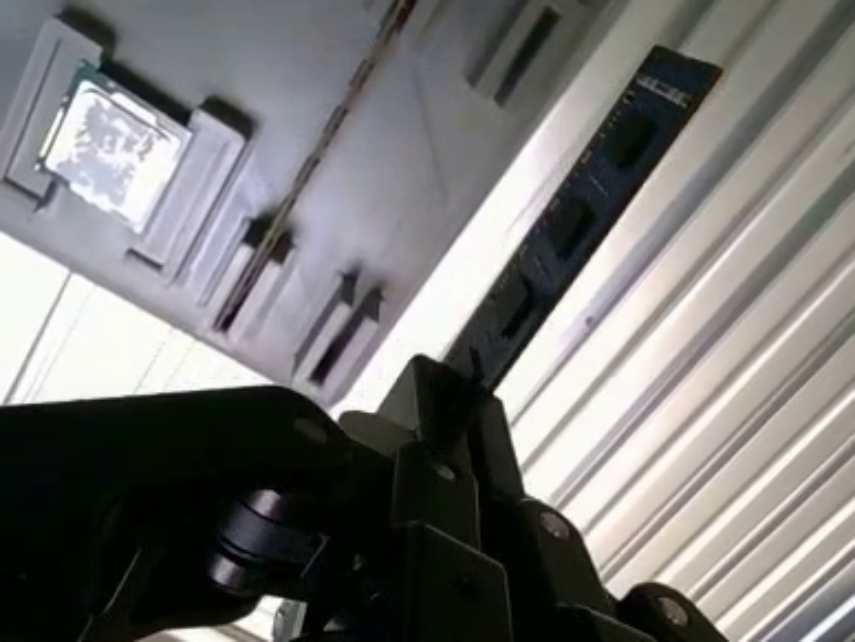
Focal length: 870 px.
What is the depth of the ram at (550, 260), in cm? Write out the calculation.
Physical size ≈ 5.8 cm
Edge pixels: (472, 376), (689, 57)
Size in the image = √((689 - 472)² + (376 - 57)²) = 386 px
Distance = focal length × physical size / size in the image = 870 × 5.8 / 386 = 13.1 cm
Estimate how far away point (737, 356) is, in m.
0.321
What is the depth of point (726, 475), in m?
0.346
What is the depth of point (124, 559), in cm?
9.0
